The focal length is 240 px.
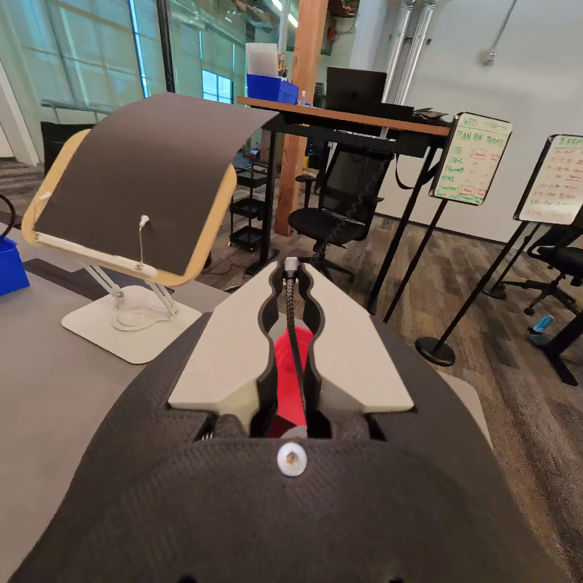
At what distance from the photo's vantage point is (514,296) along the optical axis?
2.48 m

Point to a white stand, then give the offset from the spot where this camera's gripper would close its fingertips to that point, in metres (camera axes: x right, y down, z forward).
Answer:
[132,325], offset (-0.316, 0.082, 0.333)

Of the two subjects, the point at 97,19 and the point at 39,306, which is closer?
the point at 39,306

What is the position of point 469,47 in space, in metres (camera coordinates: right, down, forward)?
(2.147, -2.941, 2.944)

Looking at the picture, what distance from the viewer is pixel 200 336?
0.274 ft

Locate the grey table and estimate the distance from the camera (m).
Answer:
(47, 394), 0.364 m

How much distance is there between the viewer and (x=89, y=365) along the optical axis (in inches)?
16.30

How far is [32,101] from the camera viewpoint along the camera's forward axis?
143.74 inches

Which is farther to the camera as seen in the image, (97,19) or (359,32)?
(97,19)

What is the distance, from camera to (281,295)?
1.42 m

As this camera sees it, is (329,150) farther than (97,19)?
No

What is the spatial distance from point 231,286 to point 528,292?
10.008 feet

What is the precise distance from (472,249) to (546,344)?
211.0 cm

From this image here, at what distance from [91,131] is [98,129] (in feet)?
0.04

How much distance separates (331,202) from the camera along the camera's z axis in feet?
6.61

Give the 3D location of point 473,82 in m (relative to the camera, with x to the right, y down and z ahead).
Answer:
(2.281, -2.612, 3.060)

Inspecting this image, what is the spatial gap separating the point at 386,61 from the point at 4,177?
17.254 ft

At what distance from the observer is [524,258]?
3.47 meters

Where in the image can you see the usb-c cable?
(294, 334)

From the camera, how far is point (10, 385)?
369 mm
